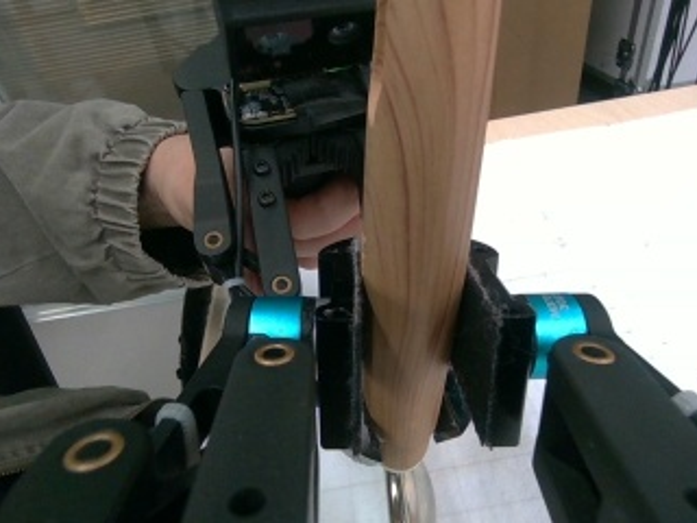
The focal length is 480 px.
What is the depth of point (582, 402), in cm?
6.1
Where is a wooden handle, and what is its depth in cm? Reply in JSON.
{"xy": [436, 33], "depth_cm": 6.7}
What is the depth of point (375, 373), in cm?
9.7
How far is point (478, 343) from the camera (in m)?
0.083
